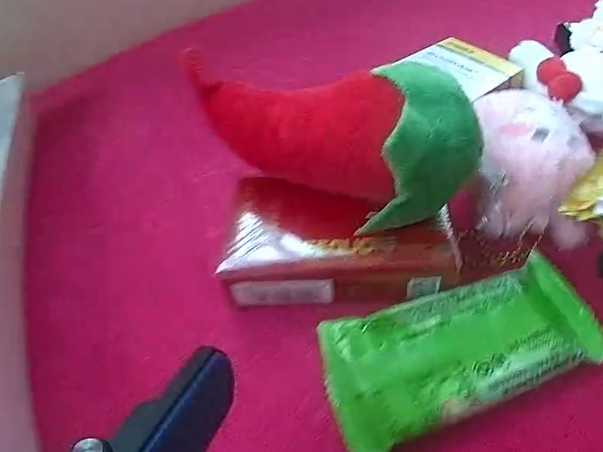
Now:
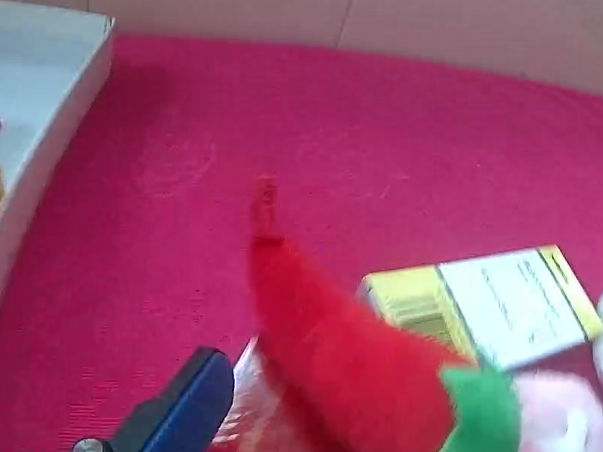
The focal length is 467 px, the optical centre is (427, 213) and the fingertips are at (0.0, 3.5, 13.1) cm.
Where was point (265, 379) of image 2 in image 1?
[259, 204]
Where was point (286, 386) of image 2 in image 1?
[277, 189]
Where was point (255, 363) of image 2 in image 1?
[246, 203]
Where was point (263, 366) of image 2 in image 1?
[253, 196]
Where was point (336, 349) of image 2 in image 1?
[291, 117]
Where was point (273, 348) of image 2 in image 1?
[250, 169]
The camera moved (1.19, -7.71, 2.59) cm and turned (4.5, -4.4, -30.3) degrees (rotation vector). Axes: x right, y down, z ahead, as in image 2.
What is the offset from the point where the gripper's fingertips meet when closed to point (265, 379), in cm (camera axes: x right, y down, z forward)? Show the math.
In image 1: (259, 204)
Lens distortion: too large to triangulate
Estimated depth: about 14.2 cm
Right of the camera: about -5.4 cm
Down from the camera: about 5.5 cm
From the fingertips = (right, down, depth) - fingertips = (-5.4, 5.5, 14.2) - (0.0, 3.5, 13.1) = (-5.4, 2.0, 1.1) cm
Between the fingers? no
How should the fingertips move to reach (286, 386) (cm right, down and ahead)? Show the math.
In image 1: (277, 189)
Lens distortion: too large to triangulate
Estimated depth: about 14.2 cm
Right of the camera: about -4.7 cm
Down from the camera: about 5.7 cm
From the fingertips = (right, down, depth) - fingertips = (-4.7, 5.7, 14.2) - (0.0, 3.5, 13.1) = (-4.7, 2.2, 1.1) cm
Between the fingers? no
